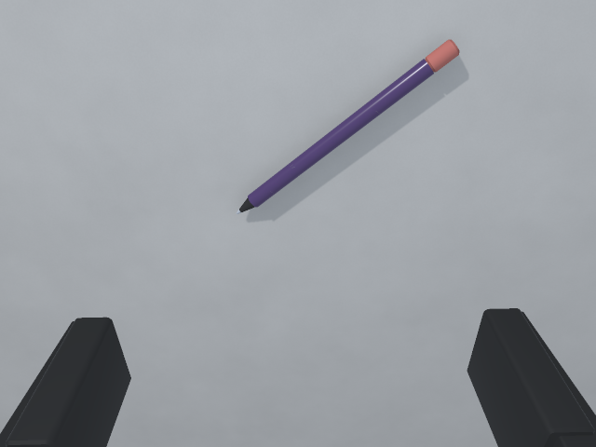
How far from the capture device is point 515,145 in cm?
23.5

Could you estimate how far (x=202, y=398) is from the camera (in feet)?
1.15

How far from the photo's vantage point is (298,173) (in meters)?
0.24

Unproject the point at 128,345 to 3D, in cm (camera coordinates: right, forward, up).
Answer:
(-12.2, 32.0, -8.7)

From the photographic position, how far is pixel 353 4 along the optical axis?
200 mm

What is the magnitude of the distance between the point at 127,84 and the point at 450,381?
0.30m

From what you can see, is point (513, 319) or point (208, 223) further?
point (208, 223)

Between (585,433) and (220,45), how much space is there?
200mm

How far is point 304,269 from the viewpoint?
0.921ft

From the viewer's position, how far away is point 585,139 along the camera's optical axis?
0.23 meters

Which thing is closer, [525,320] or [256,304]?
[525,320]

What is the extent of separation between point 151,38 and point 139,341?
8.16 inches

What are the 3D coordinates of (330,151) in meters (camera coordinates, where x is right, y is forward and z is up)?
(0.017, 0.230, 0.037)

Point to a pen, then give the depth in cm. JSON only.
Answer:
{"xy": [354, 123], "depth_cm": 22.1}

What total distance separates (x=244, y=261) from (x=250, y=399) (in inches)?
5.32

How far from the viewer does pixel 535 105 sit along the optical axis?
22.3cm

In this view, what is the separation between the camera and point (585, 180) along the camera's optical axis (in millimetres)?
244

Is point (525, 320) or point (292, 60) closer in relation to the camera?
point (525, 320)
